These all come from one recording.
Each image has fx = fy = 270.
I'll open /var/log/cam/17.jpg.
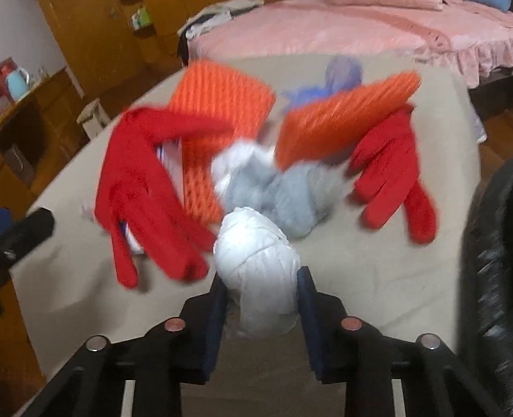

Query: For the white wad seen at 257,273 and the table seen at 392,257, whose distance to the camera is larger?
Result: table
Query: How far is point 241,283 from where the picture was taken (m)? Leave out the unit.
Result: 0.102
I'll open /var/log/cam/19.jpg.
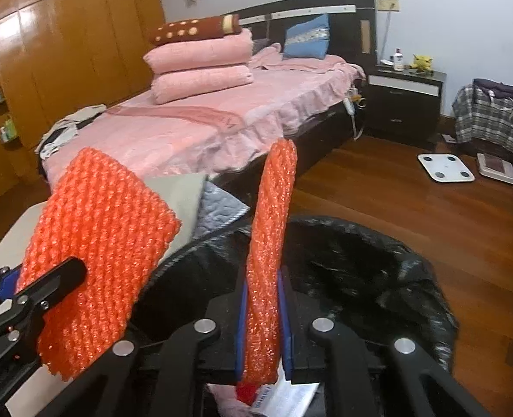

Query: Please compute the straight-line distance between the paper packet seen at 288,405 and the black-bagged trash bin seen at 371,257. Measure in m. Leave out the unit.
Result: 0.197
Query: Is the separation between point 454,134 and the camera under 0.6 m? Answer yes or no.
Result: no
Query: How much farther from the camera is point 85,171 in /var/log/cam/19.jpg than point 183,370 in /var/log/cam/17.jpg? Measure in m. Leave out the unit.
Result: 0.081
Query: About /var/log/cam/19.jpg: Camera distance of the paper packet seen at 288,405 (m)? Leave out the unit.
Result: 0.241
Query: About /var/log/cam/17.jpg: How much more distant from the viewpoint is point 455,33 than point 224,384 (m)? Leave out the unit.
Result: 0.477
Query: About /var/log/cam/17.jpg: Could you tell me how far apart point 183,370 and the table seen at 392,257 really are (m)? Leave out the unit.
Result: 0.138
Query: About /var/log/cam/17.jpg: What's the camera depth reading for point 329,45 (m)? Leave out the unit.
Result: 0.589
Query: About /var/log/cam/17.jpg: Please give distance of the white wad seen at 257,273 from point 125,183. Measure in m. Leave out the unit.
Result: 0.124
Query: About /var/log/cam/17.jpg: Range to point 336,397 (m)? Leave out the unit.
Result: 0.106
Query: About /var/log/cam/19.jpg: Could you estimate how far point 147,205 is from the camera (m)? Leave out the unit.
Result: 0.162
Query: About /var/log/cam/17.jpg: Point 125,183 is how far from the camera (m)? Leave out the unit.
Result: 0.172
